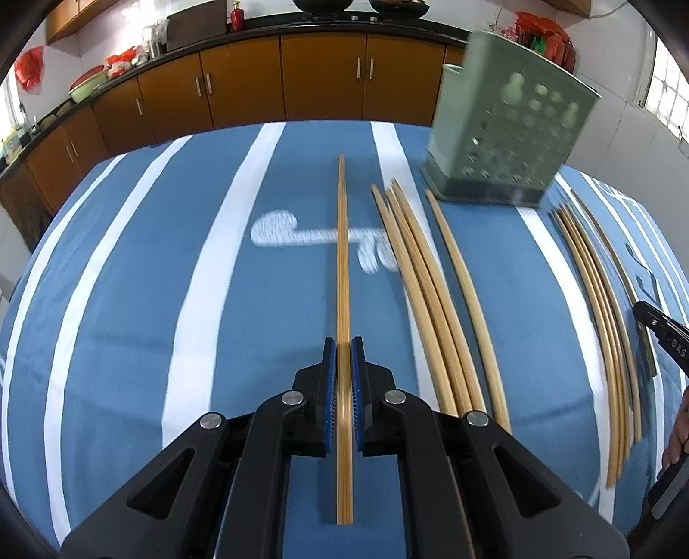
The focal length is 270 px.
Input: Say the depth of the spot at x=305, y=103.
Output: The spot at x=305, y=103 sits about 1.058 m away.
Input: At what distance from the camera does the spot at x=342, y=209 appear?
Output: Its depth is about 0.185 m.
Input: In this picture, how far from the camera is the spot at x=388, y=84?
Output: Looks like 0.999 m.
